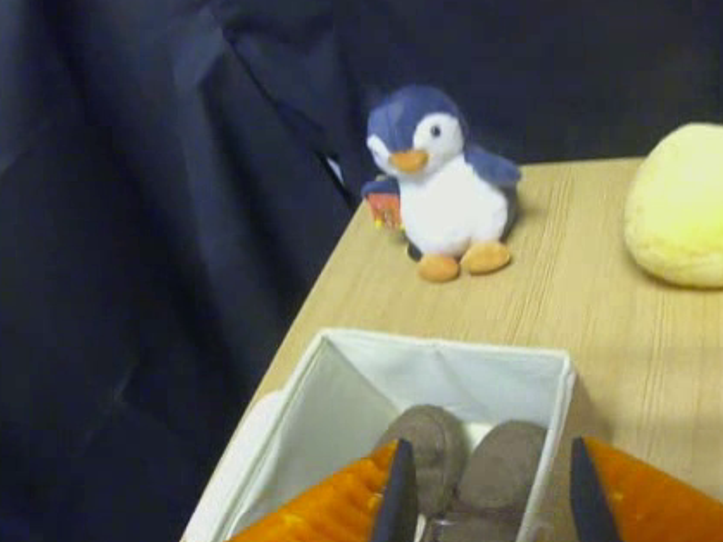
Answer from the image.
What is the Euclidean distance between the spot at pixel (220, 54) and the penguin toy located at (437, 182)? Use centimeters. Reply in plain English.
About 56.0 cm apart.

How far does the penguin toy located at (437, 182) lie from the point of view of this shot? Use centimeters. Reply in plain English.
Estimated at 56.9 cm.

For the storage box located at (471, 377) and the spot at pixel (119, 223), which is farther from the camera? Reply in plain English.
My answer is the spot at pixel (119, 223).

Distance from the spot at pixel (81, 511) to the storage box located at (471, 377)? Use centimeters. Reply in plain English.
Just about 80.8 cm.

